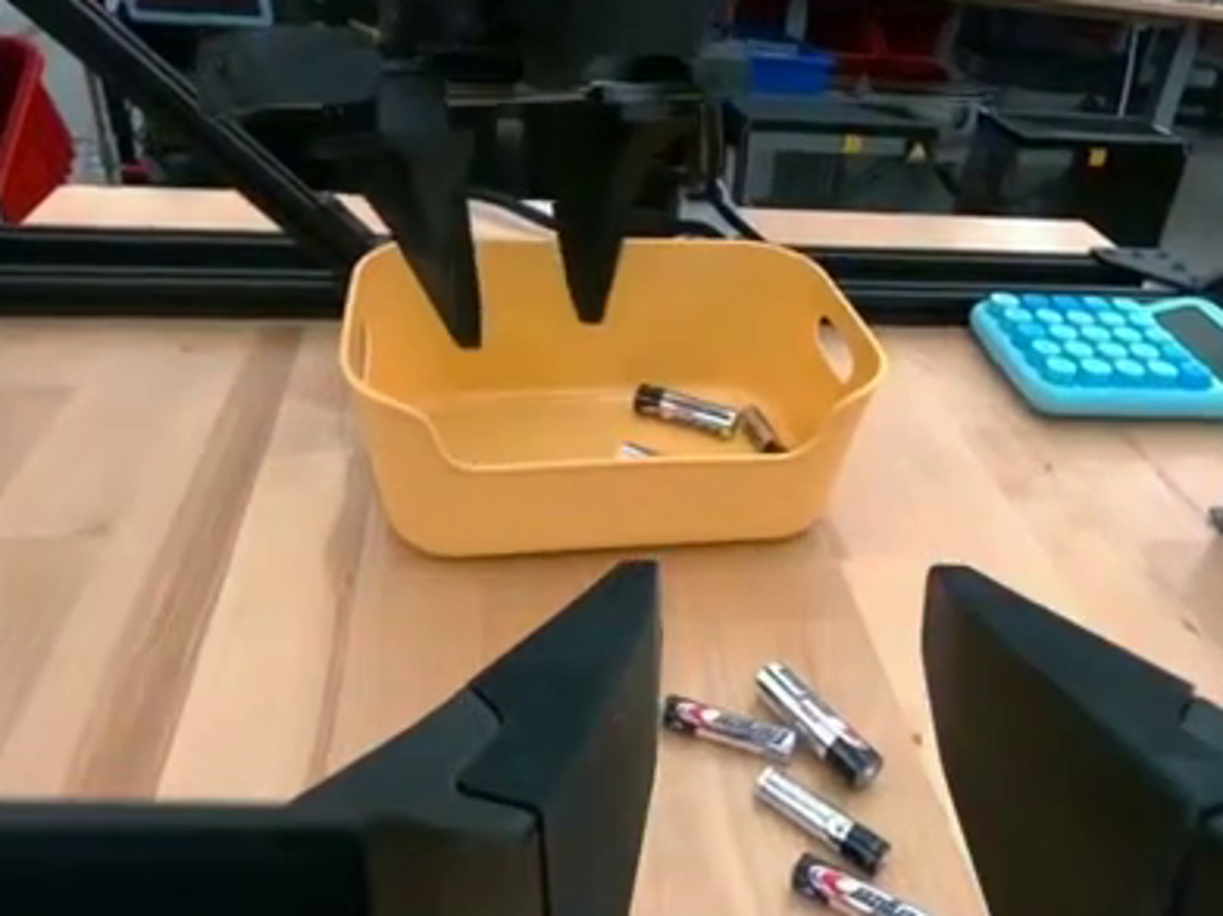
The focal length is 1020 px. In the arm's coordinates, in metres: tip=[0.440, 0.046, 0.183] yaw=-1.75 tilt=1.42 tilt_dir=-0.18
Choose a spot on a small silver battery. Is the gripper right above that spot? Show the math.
Small silver battery: at (667, 404)
Spot straight below the gripper: below the picture
Offset right in the picture ≈ -0.020 m
Offset up in the picture ≈ 0.335 m
Picture right, in the arm's axes = (cos(yaw), sin(yaw)) = (cos(-1.75), sin(-1.75)) = (-0.178, -0.984)
Picture up, in the arm's axes = (-sin(yaw), cos(yaw)) = (0.984, -0.178)
Move = offset right · picture right + offset up · picture up = -0.020 · (-0.178, -0.984) + 0.335 · (0.984, -0.178) = (0.333, -0.040) m
Goal = tip + move = (0.440, 0.046) + (0.333, -0.040) = (0.773, 0.006) m
Distance to move = √(0.333² + (-0.040)²) = 0.335 m
Lined up (within 0.02 m)? 0.335 ≥ 0.02, so no
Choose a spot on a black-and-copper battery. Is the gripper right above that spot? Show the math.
Black-and-copper battery: at (839, 833)
Spot straight below the gripper: below the picture
Offset right in the picture ≈ 0.038 m
Offset up in the picture ≈ 0.112 m
Picture right, in the arm's axes = (cos(yaw), sin(yaw)) = (cos(-1.75), sin(-1.75)) = (-0.178, -0.984)
Picture up, in the arm's axes = (-sin(yaw), cos(yaw)) = (0.984, -0.178)
Move = offset right · picture right + offset up · picture up = 0.038 · (-0.178, -0.984) + 0.112 · (0.984, -0.178) = (0.103, -0.057) m
Goal = tip + move = (0.440, 0.046) + (0.103, -0.057) = (0.543, -0.011) m
Distance to move = √(0.103² + (-0.057)²) = 0.118 m
Lined up (within 0.02 m)? 0.118 ≥ 0.02, so no
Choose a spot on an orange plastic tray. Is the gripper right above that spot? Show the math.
Orange plastic tray: at (498, 420)
Spot straight below the gripper: below the picture
Offset right in the picture ≈ -0.097 m
Offset up in the picture ≈ 0.320 m
Picture right, in the arm's axes = (cos(yaw), sin(yaw)) = (cos(-1.75), sin(-1.75)) = (-0.178, -0.984)
Picture up, in the arm's axes = (-sin(yaw), cos(yaw)) = (0.984, -0.178)
Move = offset right · picture right + offset up · picture up = -0.097 · (-0.178, -0.984) + 0.320 · (0.984, -0.178) = (0.332, 0.038) m
Goal = tip + move = (0.440, 0.046) + (0.332, 0.038) = (0.772, 0.084) m
Distance to move = √(0.332² + 0.038²) = 0.334 m
Lined up (within 0.02 m)? 0.334 ≥ 0.02, so no
